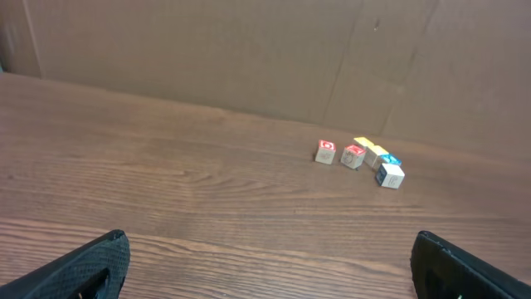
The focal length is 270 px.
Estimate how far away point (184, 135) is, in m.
0.480
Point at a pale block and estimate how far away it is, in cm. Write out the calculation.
Pixel: (390, 174)
Endpoints: (387, 187), (392, 164)
Size in pixels = √((392 − 387)² + (187 − 164)²) = 24 px
True size ≈ 3.9 cm
Distance = focal length × true size / size in pixels = 270 × 3.9 / 24 = 43.9 cm
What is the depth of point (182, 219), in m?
0.314
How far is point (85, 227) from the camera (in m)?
0.281
